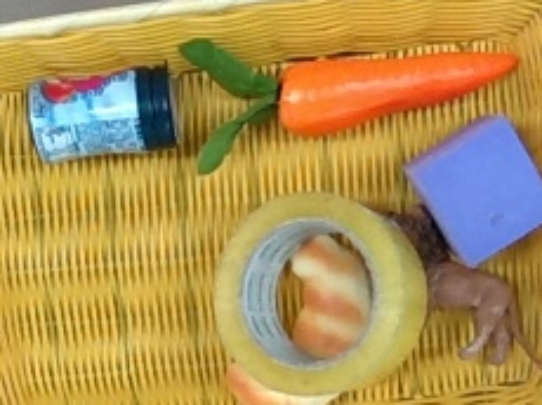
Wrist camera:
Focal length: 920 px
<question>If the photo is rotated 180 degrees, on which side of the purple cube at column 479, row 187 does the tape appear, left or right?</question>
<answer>right</answer>
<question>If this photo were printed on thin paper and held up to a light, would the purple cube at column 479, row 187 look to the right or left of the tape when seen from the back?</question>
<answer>left</answer>
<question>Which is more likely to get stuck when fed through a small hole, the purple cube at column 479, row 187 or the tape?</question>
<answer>the tape</answer>
